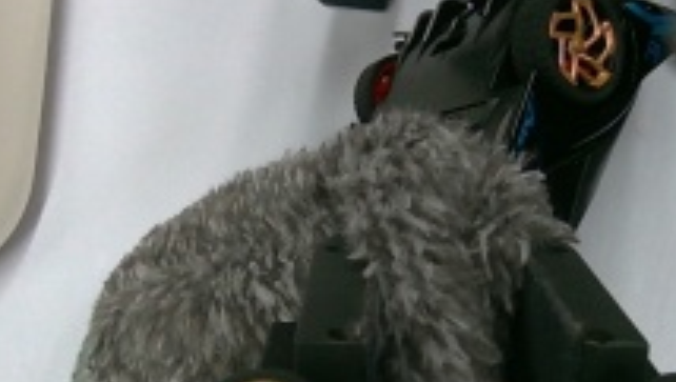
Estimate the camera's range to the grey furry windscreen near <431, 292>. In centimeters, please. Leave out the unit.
8.3

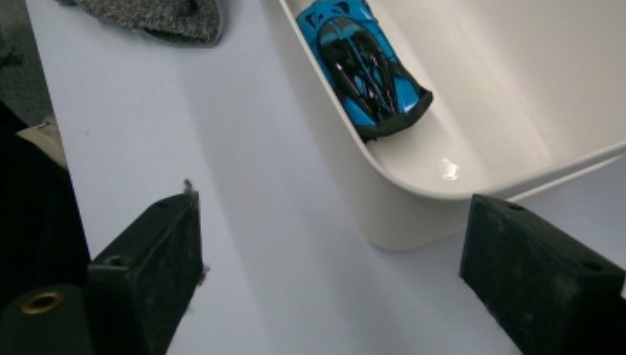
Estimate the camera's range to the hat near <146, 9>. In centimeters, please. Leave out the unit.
32.2

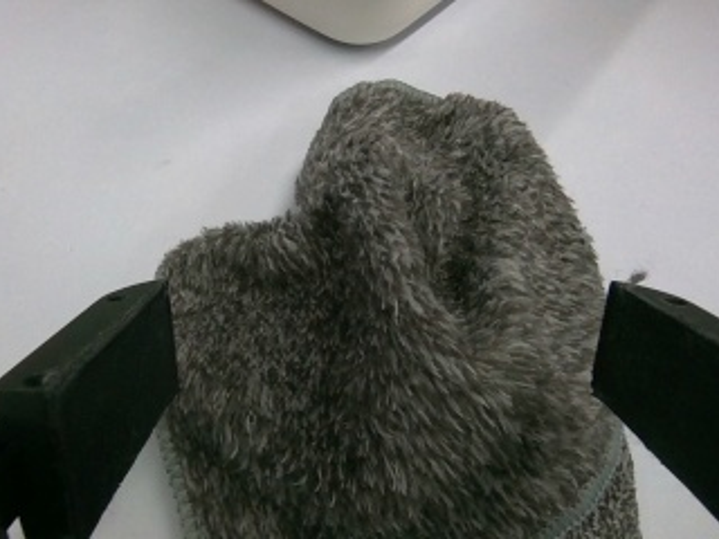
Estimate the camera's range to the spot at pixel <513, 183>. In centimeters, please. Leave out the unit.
17.0

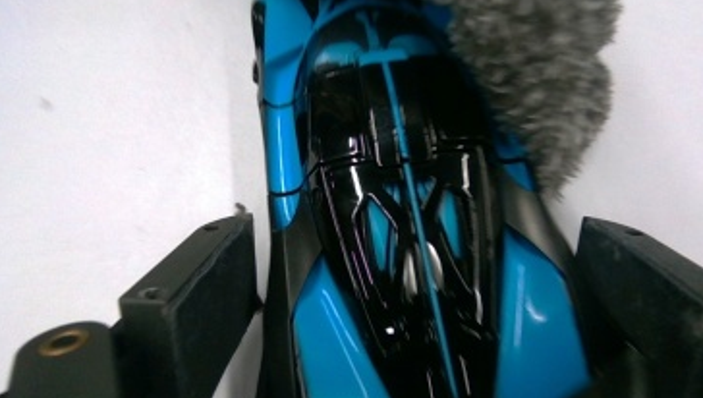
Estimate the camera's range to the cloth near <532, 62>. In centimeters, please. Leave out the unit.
8.3

